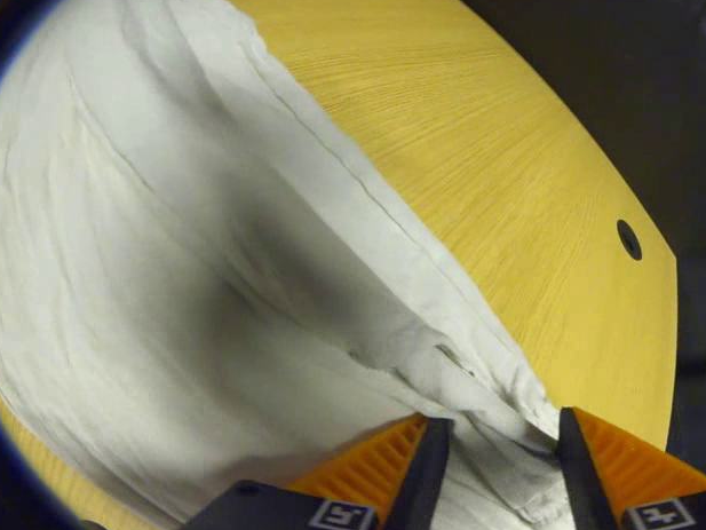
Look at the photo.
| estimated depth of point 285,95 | 182 mm |
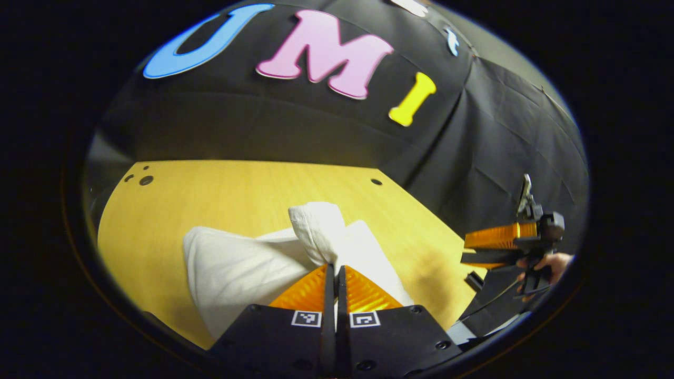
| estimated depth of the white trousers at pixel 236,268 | 164 mm |
